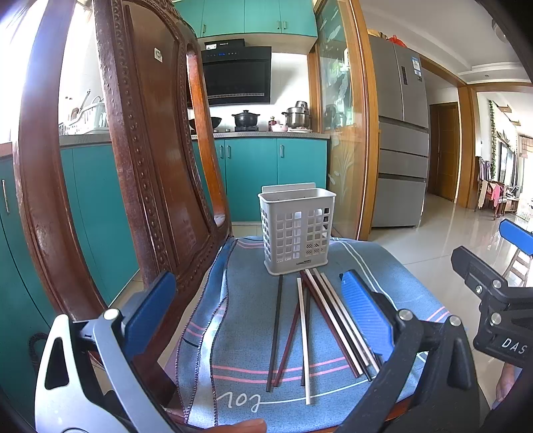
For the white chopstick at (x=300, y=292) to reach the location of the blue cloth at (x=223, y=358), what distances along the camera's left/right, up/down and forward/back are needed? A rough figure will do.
0.12 meters to the left; 0.04 meters down; 0.13 meters back
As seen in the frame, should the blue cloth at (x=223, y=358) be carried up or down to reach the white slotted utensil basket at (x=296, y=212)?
Up
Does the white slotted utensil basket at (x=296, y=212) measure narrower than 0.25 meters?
Yes
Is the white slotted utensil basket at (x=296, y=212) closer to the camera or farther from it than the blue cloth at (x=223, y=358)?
Farther
